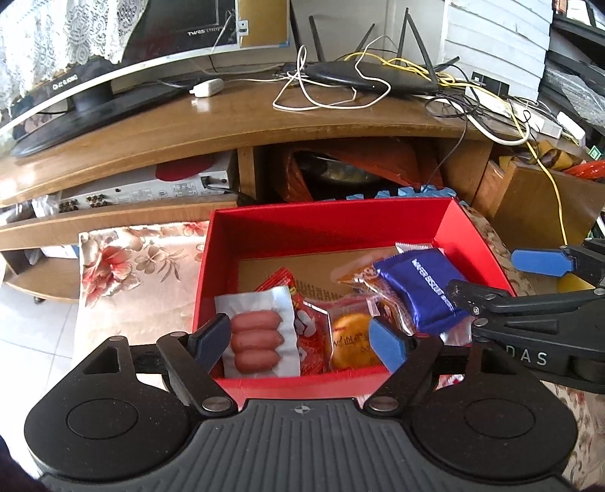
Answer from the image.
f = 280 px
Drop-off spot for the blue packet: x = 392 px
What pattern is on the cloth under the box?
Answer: A floral pattern
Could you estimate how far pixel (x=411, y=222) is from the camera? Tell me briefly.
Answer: Approximately 32.5 centimeters.
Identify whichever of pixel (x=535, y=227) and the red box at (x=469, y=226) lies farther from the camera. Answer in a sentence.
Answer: It would be pixel (x=535, y=227).
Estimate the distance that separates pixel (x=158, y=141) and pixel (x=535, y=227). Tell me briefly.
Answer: Looks like 65.5 centimeters.
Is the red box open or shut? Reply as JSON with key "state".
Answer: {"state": "open"}
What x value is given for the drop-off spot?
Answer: 392 px
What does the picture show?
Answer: Black gripper jaws with blue pads are in front of a container of packaged foods, with a wooden desk holding a monitor and a router behind.
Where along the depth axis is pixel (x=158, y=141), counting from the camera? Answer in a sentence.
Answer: That's 28.7 centimeters.
